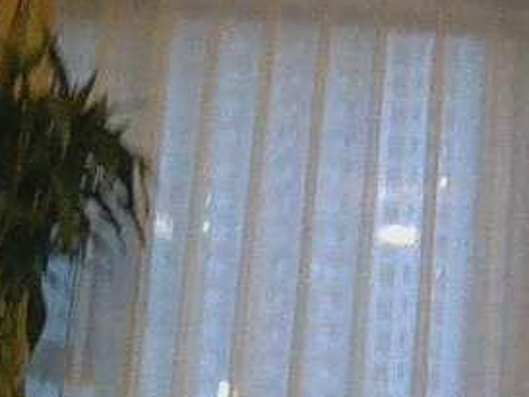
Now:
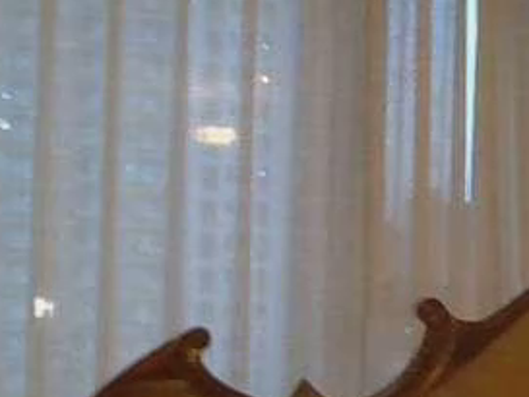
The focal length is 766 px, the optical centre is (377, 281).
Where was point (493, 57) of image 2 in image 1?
out of view
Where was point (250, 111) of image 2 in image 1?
[432, 213]
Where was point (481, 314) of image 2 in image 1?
out of view
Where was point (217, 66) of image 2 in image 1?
[402, 172]
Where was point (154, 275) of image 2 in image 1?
[338, 364]
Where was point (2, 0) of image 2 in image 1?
[223, 120]
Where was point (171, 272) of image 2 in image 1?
[354, 361]
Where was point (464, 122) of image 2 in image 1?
out of view
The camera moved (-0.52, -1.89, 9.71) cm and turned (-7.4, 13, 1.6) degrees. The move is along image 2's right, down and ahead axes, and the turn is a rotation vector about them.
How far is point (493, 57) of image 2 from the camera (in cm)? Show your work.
Match in image 1: out of view, so can't triangulate
Depth ~ 256.0 cm
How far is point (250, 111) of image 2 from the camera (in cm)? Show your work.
Match in image 1: (432, 213)
Lens distortion: small
Corrected for the turn = (432, 213) rotated by (7.4, -13, -1.6) degrees = (253, 111)
Parallax in x = 253 - 250 = 3 px, too small to triangulate
Depth ~ 236.3 cm
